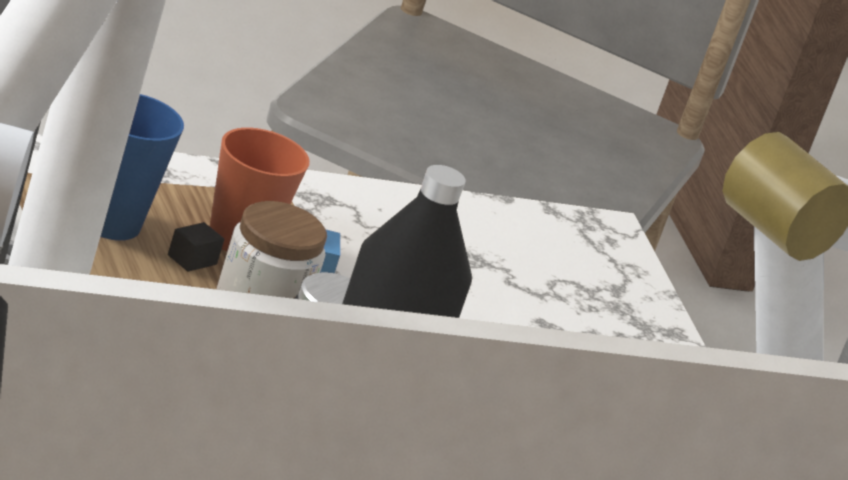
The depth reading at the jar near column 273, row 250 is eight feet.
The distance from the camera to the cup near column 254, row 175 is nine feet.
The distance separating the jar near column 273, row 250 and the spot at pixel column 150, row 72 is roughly six feet.
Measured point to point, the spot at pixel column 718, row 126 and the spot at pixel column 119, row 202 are six feet apart.
